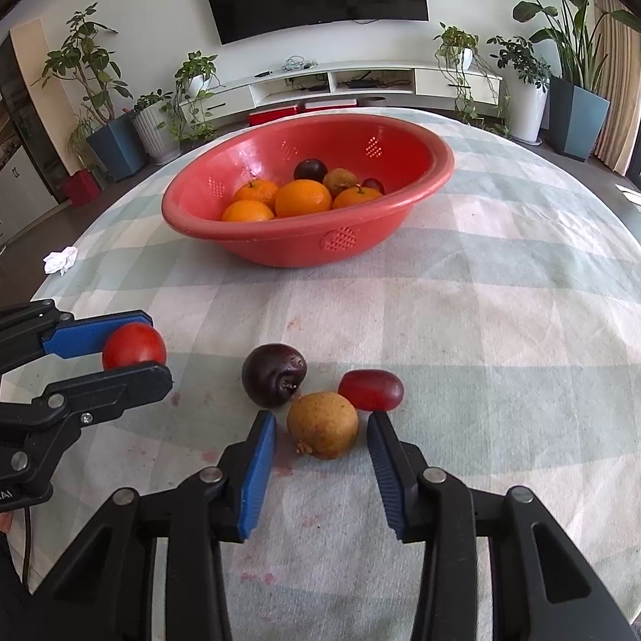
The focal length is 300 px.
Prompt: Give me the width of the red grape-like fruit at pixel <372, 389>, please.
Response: 1.8cm

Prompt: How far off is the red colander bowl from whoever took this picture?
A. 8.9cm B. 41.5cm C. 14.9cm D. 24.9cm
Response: C

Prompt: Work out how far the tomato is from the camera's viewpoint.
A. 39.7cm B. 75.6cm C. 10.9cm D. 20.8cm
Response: C

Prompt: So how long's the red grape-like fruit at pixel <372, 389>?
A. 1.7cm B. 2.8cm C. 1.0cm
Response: B

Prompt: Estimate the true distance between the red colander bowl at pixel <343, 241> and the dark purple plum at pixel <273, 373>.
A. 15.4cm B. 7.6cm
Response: B

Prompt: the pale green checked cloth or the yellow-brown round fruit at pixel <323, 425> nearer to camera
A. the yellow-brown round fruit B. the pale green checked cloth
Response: A

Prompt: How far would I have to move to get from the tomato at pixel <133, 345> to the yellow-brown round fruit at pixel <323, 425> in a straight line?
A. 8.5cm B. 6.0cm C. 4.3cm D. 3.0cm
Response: A

